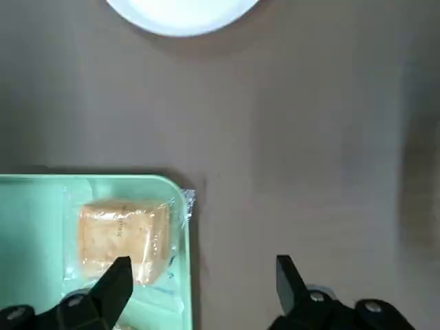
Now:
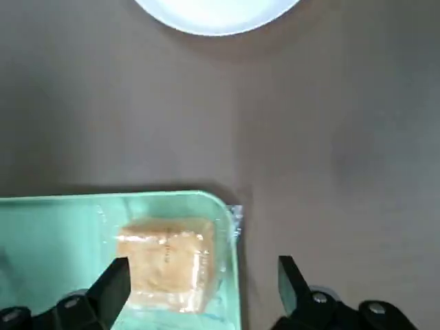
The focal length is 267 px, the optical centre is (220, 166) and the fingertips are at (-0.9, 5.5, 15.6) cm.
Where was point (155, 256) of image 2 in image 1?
[110, 230]
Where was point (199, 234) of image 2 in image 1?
[152, 212]
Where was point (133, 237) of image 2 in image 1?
[92, 213]
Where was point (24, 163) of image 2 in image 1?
out of view
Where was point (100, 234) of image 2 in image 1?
[63, 209]
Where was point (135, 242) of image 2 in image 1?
[94, 218]
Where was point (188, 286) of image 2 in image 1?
[139, 258]
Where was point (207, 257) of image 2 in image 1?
[160, 235]
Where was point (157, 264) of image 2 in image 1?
[112, 237]
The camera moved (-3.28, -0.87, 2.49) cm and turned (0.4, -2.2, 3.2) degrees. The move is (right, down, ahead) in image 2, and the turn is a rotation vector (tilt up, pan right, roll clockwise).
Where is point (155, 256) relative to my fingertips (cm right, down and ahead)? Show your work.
Match in image 1: (110, 230)
Lens distortion: small
Corrected for the turn = (110, 230) rotated by (-0.4, 2.2, -3.2) degrees = (125, 237)
Disparity in x = 125 − 155 = -30 px
Pixels from centre = 125 − 220 = -95 px
Depth = (focal length × move right − pixels from centre × move ahead) / disparity = (267 × (-3.28) − (-95) × 2.49) / (-30) = (-875.76 − (-236.55)) / (-30) = -639.21 / (-30) = 21.3 cm
Right of the camera = (x − centre x) × depth / focal length = (155 − 220) × 21.3 / 267 = -5.2 cm
Down from the camera = (y − centre y) × depth / focal length = (256 − 166) × 21.3 / 267 = 7.2 cm
Offset = (right, down, depth) − fingertips = (-5.2, 7.2, 21.3) − (-0.9, 5.5, 15.6) = (-4.3, 1.7, 5.7) cm
If I closed now, would that point be between the fingertips? no
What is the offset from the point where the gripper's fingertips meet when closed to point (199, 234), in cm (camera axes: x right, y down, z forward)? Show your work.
Match in image 1: (152, 212)
Lens distortion: small
Corrected for the turn = (152, 212) rotated by (-0.4, 2.2, -3.2) degrees = (165, 217)
Disparity in x = 165 − 199 = -34 px
Pixels from centre = 165 − 220 = -55 px
Depth = (focal length × move right − pixels from centre × move ahead) / disparity = (267 × (-3.28) − (-55) × 2.49) / (-34) = (-875.76 − (-136.95)) / (-34) = -738.81 / (-34) = 21.7 cm
Right of the camera = (x − centre x) × depth / focal length = (199 − 220) × 21.7 / 267 = -1.7 cm
Down from the camera = (y − centre y) × depth / focal length = (234 − 166) × 21.7 / 267 = 5.5 cm
Offset = (right, down, depth) − fingertips = (-1.7, 5.5, 21.7) − (-0.9, 5.5, 15.6) = (-0.8, 0.0, 6.1) cm
If I closed now, would that point be between the fingertips? no
